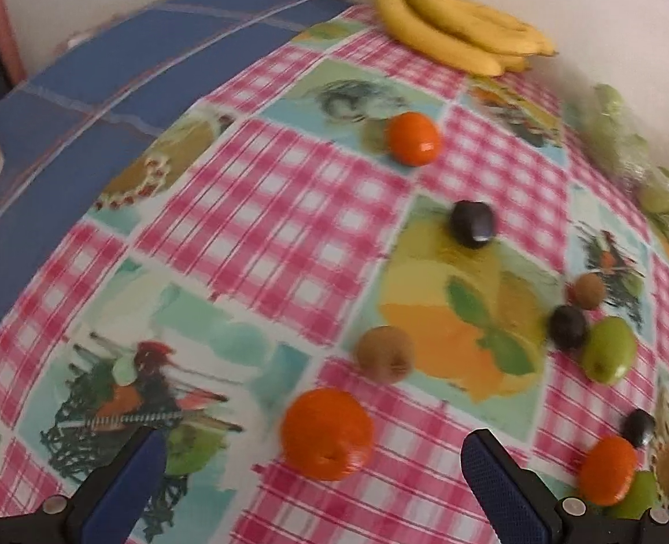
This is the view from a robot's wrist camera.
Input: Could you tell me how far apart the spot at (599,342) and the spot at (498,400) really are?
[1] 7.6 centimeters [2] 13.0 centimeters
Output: [1] 7.6 centimeters
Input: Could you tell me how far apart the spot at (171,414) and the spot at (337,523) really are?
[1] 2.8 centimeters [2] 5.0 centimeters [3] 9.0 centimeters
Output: [3] 9.0 centimeters
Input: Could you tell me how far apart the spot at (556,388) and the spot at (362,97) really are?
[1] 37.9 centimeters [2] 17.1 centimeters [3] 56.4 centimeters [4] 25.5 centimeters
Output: [4] 25.5 centimeters
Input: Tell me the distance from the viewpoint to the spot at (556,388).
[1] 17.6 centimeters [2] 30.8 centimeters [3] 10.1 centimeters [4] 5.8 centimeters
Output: [1] 17.6 centimeters
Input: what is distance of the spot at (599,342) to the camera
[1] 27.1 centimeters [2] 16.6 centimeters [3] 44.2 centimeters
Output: [2] 16.6 centimeters
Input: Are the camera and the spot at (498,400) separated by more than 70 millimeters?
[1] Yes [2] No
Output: [1] Yes
